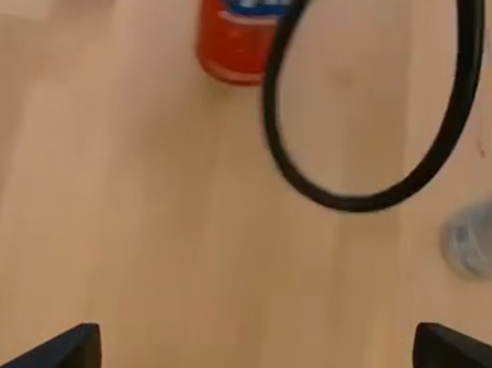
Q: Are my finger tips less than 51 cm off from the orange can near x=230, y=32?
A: yes
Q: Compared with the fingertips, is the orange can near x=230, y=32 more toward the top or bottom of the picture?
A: top
